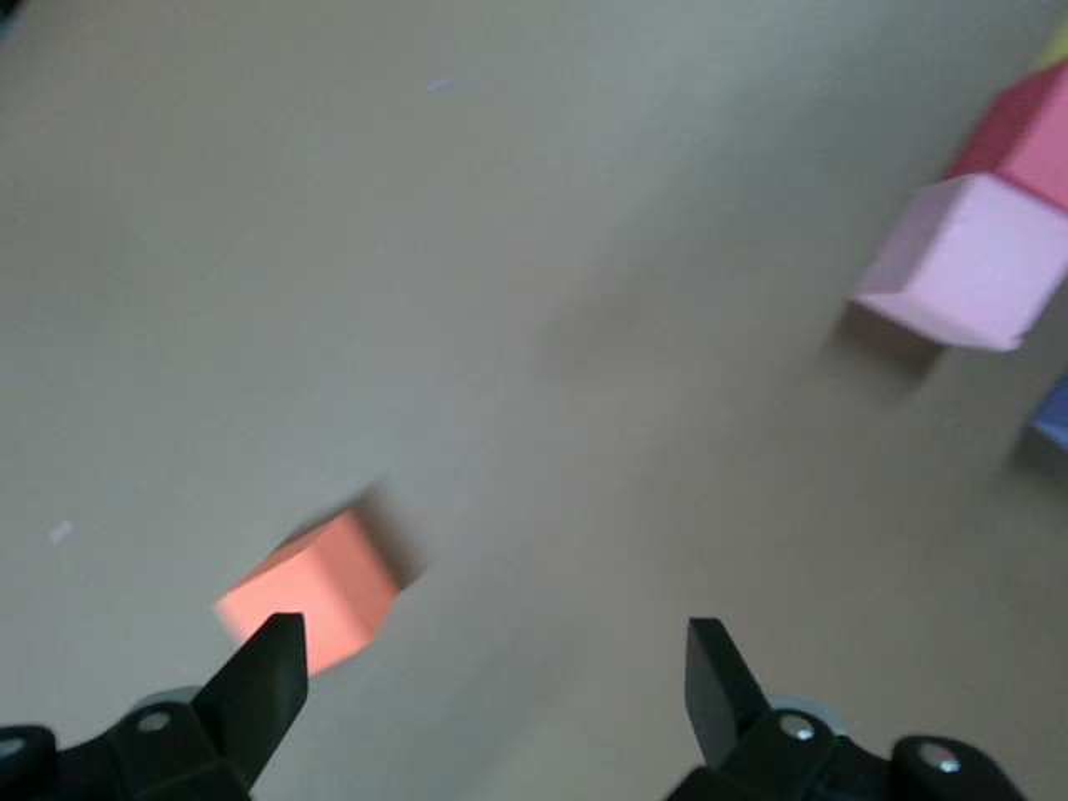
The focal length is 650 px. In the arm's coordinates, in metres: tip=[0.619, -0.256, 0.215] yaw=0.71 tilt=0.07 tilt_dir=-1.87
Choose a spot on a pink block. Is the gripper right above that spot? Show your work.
Pink block: pixel (972, 261)
Going straight down, the gripper lands at: (545, 464)
Offset right in the picture ≈ 0.204 m
Offset up in the picture ≈ 0.109 m
Picture right, in the arm's axes = (cos(yaw), sin(yaw)) = (cos(0.71), sin(0.71)) = (0.758, 0.652)
Picture up, in the arm's axes = (-sin(yaw), cos(yaw)) = (-0.652, 0.758)
Move = offset right · picture right + offset up · picture up = 0.204 · (0.758, 0.652) + 0.109 · (-0.652, 0.758) = (0.084, 0.216) m
Goal = tip + move = (0.619, -0.256) + (0.084, 0.216) = (0.703, -0.040) m
Length of the move = √(0.084² + 0.216²) = 0.232 m
Lined up (within 0.02 m)? 0.232 ≥ 0.02, so no
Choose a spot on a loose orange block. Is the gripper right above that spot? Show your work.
Loose orange block: pixel (309, 588)
Going straight down, the gripper lands at: (545, 464)
Offset right in the picture ≈ -0.123 m
Offset up in the picture ≈ -0.054 m
Picture right, in the arm's axes = (cos(yaw), sin(yaw)) = (cos(0.71), sin(0.71)) = (0.758, 0.652)
Picture up, in the arm's axes = (-sin(yaw), cos(yaw)) = (-0.652, 0.758)
Move = offset right · picture right + offset up · picture up = -0.123 · (0.758, 0.652) + (-0.054) · (-0.652, 0.758) = (-0.058, -0.121) m
Goal = tip + move = (0.619, -0.256) + (-0.058, -0.121) = (0.561, -0.377) m
Length of the move = √((-0.058)² + (-0.121)²) = 0.134 m
Lined up (within 0.02 m)? 0.134 ≥ 0.02, so no
